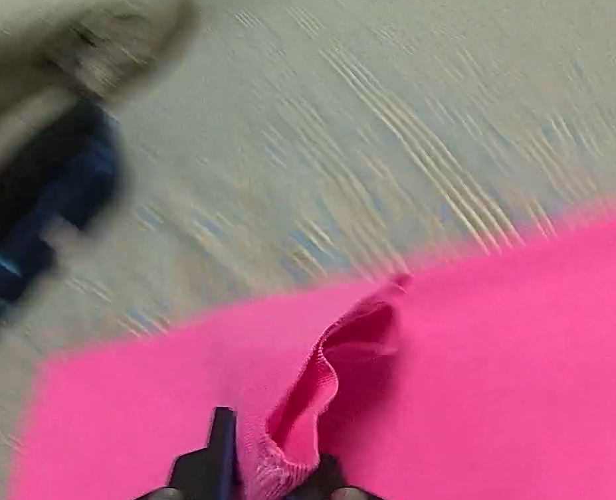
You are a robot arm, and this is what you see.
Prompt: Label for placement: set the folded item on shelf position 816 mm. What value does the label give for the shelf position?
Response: 816 mm

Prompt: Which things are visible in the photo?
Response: A pink cloth, black gripper fingers, a pale grey streaked surface, and blurred dark blue and beige objects are visible.

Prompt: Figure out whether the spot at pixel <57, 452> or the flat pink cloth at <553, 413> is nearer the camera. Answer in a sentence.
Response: I'd say the flat pink cloth at <553, 413>.

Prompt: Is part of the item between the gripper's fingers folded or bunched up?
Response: Yes, it is.

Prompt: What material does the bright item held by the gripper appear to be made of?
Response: Woven or knitted fabric

